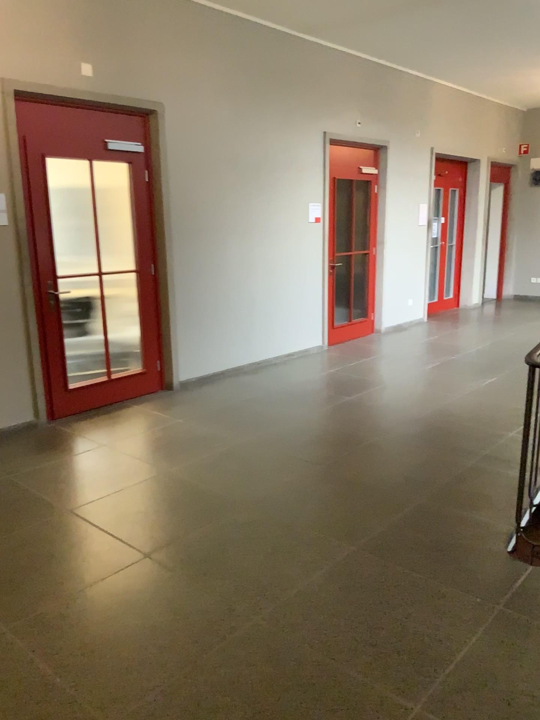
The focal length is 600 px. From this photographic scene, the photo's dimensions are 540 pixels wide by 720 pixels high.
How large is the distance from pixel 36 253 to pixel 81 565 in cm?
255

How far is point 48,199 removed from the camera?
4469mm

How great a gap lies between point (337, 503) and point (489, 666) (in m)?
1.30

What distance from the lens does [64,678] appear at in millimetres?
2023

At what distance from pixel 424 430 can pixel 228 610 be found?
242 centimetres

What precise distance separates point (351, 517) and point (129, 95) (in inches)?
145

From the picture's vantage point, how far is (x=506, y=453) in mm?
3910

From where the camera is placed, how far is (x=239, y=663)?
2.08 meters

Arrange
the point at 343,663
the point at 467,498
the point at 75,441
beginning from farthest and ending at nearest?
the point at 75,441, the point at 467,498, the point at 343,663

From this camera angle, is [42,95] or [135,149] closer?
[42,95]

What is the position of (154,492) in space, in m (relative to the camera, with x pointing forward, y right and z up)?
(3.42, -0.65, -0.80)

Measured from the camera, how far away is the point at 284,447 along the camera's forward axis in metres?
4.10

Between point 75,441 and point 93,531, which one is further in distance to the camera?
point 75,441

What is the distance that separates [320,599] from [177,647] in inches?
24.0

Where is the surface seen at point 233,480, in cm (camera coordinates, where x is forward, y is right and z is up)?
(357, -21, -77)

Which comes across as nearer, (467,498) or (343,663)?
(343,663)

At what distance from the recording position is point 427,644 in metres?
2.16

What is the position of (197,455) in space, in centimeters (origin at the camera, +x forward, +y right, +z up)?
(396, -48, -69)

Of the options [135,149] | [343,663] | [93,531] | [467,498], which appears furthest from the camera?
[135,149]

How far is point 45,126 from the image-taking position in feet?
14.2

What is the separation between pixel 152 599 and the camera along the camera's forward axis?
244 cm

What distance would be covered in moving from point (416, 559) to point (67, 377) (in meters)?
3.19

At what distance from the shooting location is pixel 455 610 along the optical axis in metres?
2.35
